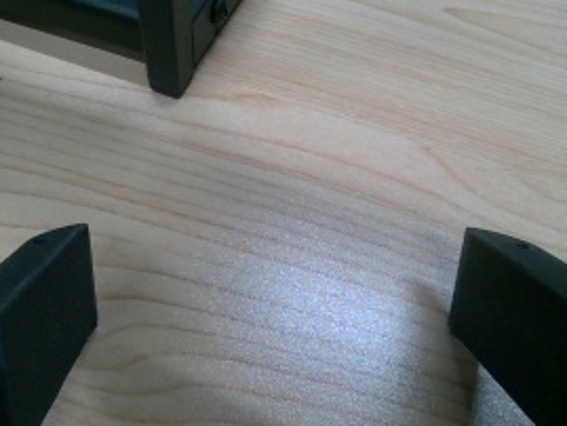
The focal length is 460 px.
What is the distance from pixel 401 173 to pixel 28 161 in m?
0.06

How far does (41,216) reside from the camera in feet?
0.22

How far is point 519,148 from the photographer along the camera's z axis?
0.268 ft

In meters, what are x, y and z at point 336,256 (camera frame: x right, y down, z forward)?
(0.007, 0.006, 0.068)

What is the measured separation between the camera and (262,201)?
7.1cm

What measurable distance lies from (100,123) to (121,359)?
40mm

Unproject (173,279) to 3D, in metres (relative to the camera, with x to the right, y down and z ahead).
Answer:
(-0.016, 0.009, 0.064)

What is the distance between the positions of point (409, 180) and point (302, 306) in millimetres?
28

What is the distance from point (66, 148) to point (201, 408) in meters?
0.05

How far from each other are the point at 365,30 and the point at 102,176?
58 millimetres

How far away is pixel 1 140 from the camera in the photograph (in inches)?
2.84

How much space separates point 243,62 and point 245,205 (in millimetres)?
31

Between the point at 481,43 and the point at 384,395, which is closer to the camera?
the point at 384,395

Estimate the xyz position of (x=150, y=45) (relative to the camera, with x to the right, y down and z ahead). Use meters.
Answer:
(-0.021, -0.026, 0.070)

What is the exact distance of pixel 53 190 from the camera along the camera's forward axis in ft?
0.23

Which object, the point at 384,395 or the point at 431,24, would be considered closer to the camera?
the point at 384,395

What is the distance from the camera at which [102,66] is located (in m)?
0.08

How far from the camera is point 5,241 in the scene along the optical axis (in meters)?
0.06

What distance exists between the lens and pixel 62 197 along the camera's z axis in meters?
0.07

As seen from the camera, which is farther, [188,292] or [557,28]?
[557,28]

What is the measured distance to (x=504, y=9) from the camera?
0.10 m
